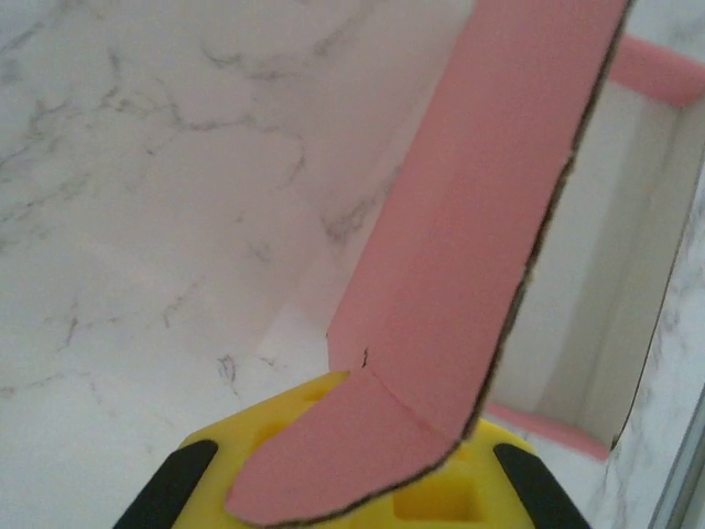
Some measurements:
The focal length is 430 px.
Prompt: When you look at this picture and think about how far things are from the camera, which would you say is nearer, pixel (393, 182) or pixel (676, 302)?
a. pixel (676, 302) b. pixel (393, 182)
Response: b

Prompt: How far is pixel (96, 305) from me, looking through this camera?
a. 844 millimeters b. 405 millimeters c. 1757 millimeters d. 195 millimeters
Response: d

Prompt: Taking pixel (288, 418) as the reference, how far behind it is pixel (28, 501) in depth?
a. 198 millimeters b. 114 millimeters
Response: b

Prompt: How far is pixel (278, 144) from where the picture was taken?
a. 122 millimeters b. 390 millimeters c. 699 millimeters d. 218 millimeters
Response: d

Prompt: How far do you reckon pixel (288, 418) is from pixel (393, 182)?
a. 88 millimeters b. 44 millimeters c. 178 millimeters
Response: c

